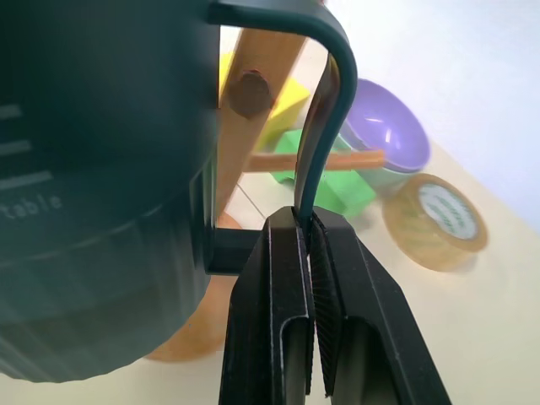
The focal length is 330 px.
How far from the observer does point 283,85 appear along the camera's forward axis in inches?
4.81

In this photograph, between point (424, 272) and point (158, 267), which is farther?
point (424, 272)

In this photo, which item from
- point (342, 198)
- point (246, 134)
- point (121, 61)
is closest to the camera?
point (121, 61)

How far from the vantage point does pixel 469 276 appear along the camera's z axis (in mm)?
364

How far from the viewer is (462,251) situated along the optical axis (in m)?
0.352

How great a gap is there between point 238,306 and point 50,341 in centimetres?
5.0

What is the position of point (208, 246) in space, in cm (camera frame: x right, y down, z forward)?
(-1.6, 1.3, 9.5)

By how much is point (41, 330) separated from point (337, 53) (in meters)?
0.086

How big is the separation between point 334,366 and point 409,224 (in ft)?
1.108

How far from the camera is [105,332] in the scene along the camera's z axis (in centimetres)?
8.4

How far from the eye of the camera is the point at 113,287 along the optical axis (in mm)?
72

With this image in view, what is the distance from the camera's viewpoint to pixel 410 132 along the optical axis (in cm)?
41.6

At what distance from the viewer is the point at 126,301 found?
78 millimetres

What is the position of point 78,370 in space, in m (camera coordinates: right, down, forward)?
(-0.051, 0.046, 0.090)

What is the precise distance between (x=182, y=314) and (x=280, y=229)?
4.7 centimetres

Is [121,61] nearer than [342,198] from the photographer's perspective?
Yes

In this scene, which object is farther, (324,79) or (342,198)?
(342,198)

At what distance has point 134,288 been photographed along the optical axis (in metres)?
0.077

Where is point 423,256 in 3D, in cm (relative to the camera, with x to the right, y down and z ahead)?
(17.1, 5.8, 35.6)

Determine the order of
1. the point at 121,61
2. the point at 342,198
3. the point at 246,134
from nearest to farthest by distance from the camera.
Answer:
the point at 121,61
the point at 246,134
the point at 342,198

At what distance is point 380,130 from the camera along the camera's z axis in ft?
1.382

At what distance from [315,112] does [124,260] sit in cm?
5.3

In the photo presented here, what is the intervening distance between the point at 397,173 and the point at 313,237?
1.095ft
